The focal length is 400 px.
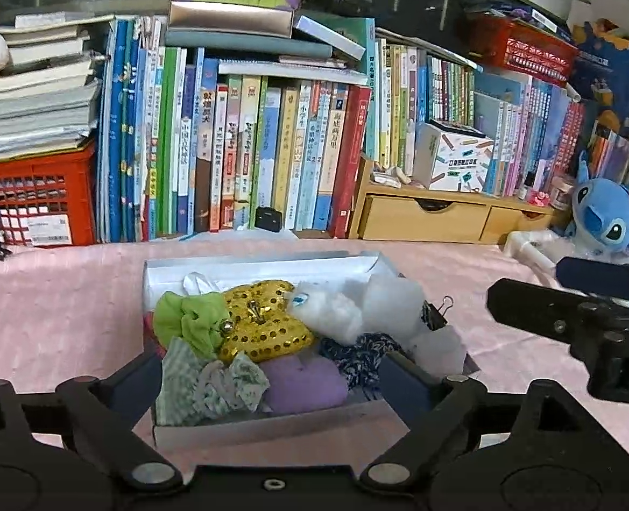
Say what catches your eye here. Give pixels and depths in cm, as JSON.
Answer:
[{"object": "navy floral scrunchie", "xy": [357, 351], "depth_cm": 35.8}, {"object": "lime-green fabric scrunchie", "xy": [190, 316], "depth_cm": 31.6}, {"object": "pink-clothed table", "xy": [6, 319], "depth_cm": 32.6}, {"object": "shallow grey cardboard box", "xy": [266, 427], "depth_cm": 27.8}, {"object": "gold sequinned heart cushion", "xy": [262, 322], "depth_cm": 35.9}, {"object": "white fluffy plush", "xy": [335, 313], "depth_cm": 34.9}]

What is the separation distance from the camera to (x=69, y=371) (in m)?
0.299

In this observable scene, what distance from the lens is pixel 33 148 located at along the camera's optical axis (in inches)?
14.18

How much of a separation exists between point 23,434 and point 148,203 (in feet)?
1.572

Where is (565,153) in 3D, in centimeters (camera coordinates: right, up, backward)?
(52.1, 20.8, -69.0)

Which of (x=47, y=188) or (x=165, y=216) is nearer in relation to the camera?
(x=47, y=188)

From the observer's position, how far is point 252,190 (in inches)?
22.41

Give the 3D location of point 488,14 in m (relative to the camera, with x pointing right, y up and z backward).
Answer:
(0.325, 0.432, -0.582)

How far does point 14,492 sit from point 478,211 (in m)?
0.699

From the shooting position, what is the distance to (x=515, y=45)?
22.71 inches

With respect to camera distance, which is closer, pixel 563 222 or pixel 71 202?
pixel 71 202

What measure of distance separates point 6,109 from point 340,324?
1.424 feet

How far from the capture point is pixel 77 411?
72 mm

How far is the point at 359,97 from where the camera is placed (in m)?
0.505

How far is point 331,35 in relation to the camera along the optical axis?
0.476 m

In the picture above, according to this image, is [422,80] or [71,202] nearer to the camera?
[71,202]

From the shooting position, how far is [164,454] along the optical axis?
258 millimetres

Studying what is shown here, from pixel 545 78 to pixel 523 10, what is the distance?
14.8 cm
